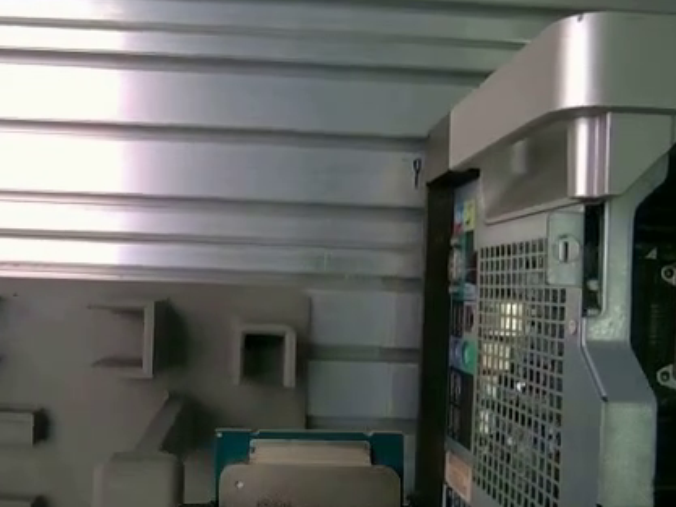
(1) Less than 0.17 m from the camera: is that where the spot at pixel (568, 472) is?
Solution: No.
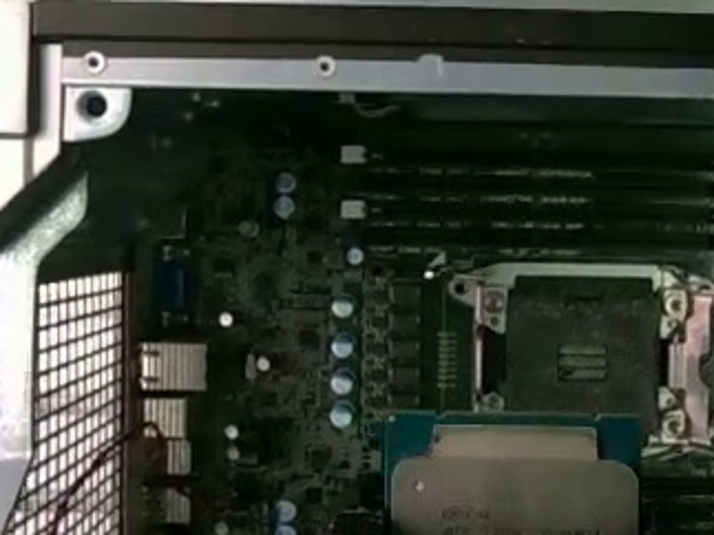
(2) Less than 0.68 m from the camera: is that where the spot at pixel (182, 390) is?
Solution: Yes.
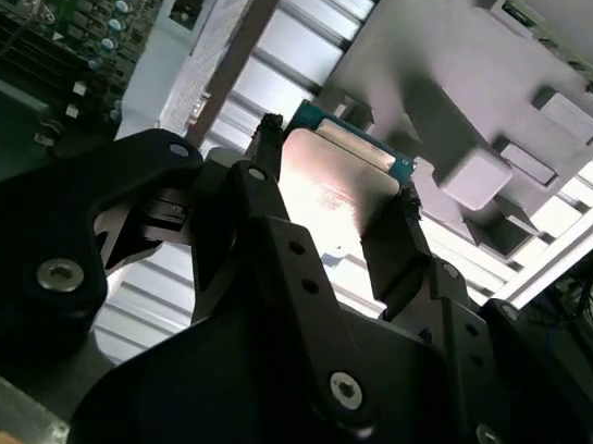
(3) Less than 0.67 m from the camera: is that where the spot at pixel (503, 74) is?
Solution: Yes.
